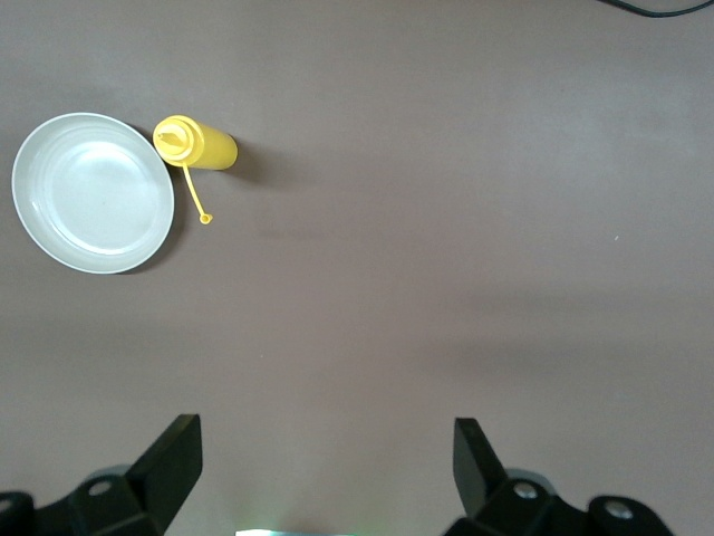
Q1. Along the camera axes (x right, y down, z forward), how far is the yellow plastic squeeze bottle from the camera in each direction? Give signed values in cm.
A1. (-16.3, -11.8, 40.6)

